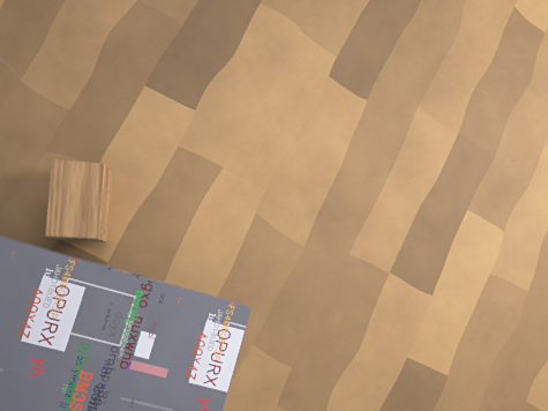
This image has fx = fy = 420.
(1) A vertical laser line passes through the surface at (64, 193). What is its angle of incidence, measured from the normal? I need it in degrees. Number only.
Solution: 0
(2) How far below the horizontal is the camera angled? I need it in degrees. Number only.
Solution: 74
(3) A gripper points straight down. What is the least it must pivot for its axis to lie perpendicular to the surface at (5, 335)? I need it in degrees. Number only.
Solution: 0
